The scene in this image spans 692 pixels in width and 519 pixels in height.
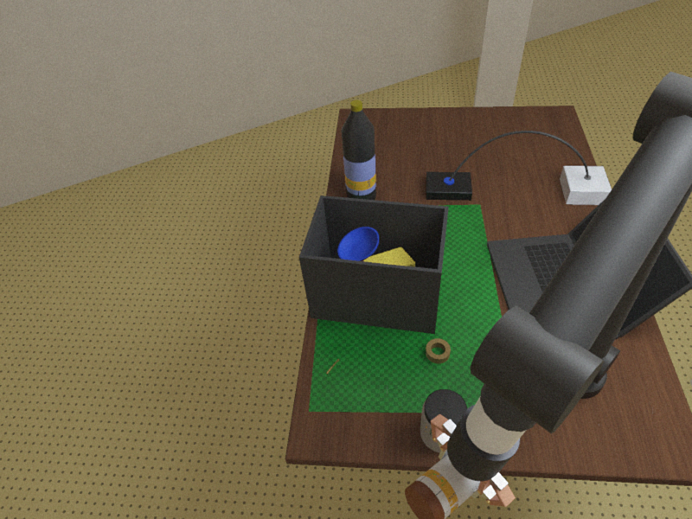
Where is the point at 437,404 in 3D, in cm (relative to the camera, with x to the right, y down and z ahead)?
(17.2, 27.2, 98.5)

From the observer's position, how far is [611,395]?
43.04 inches

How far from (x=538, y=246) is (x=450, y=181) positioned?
32.2 cm

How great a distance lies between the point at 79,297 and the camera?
2553mm

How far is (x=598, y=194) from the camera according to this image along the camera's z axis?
144.4 cm

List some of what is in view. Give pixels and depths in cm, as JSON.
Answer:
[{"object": "bowl", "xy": [359, 244], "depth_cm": 121.2}, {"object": "bottle", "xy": [359, 154], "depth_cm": 139.9}]

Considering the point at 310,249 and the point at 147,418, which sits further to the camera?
the point at 147,418

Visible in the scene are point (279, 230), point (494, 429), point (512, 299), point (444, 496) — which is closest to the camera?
point (494, 429)

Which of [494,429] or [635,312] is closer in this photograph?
[494,429]

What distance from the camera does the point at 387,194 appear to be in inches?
61.50

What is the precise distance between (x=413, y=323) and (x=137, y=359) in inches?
61.15

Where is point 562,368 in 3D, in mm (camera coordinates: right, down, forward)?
(185, 93, 447)

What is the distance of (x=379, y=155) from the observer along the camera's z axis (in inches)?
66.59

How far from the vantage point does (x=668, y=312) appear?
228.1 centimetres

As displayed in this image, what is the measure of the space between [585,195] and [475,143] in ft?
1.32

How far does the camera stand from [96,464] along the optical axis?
198.9 cm

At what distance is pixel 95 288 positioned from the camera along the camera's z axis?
258.8cm

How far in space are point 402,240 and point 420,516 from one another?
28.79 inches
